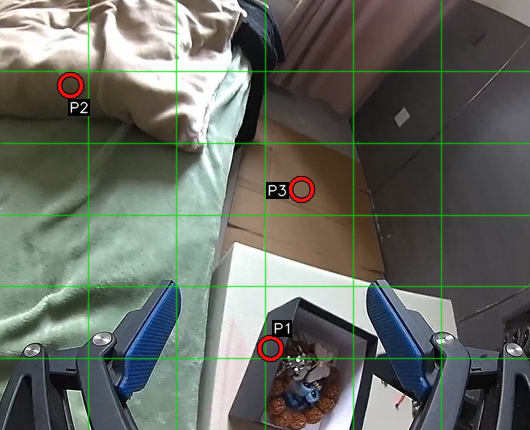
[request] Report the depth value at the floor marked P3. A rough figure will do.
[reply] It's about 112 centimetres away.
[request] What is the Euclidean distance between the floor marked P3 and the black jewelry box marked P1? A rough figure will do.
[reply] That's roughly 94 centimetres.
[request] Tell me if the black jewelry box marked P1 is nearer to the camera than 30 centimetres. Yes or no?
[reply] Yes
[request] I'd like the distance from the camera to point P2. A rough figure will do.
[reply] Point P2 sits about 23 centimetres away.
